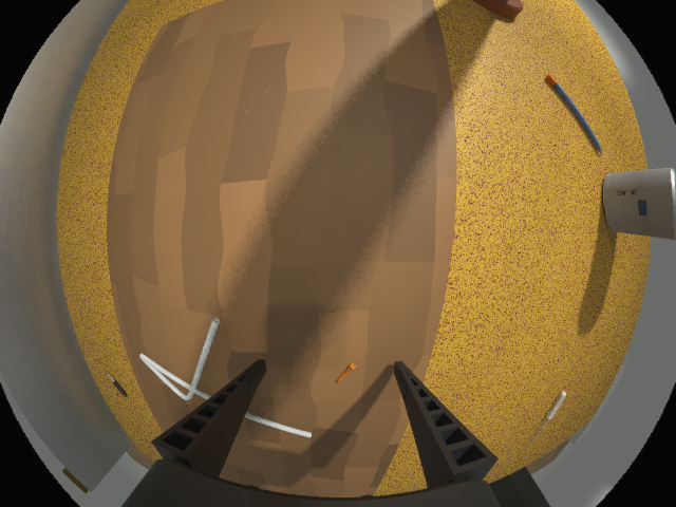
- What distance separates pixel x=239, y=466 from the camera (cm)? Digits only.
= 17.9
- Calculate the distance from pixel x=402, y=353 to pixel x=289, y=463. (Unit: cm) Digits only.
= 19.5
- For this image, is the camera closer to pixel x=488, y=455 or not, when compared with pixel x=286, y=425?
= yes
- Tell me which of the bolt at pixel x=346, y=372 and pixel x=289, y=463 sits nearer to the lens.
= bolt at pixel x=346, y=372
- How far would I have to move to get from pixel x=323, y=284 to the bolt at pixel x=346, y=372 in a straight line (cm)? Digits only.
= 6.8
- From where this photo was taken, how far away is pixel x=402, y=353 (cm)? Digits only.
= 14.7
